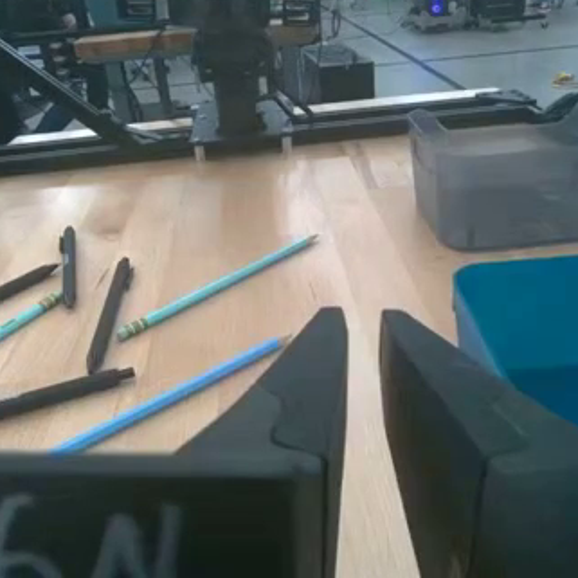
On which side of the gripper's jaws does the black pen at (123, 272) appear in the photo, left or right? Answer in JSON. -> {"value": "left"}
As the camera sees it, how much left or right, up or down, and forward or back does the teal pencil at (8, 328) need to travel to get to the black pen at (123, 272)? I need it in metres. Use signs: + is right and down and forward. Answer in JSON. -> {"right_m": 0.064, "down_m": -0.037, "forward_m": 0.057}
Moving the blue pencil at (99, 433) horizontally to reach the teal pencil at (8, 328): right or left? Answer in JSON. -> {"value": "left"}
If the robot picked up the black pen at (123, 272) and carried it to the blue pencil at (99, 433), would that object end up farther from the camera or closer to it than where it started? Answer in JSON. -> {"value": "closer"}
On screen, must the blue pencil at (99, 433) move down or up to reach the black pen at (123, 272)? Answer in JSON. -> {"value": "up"}
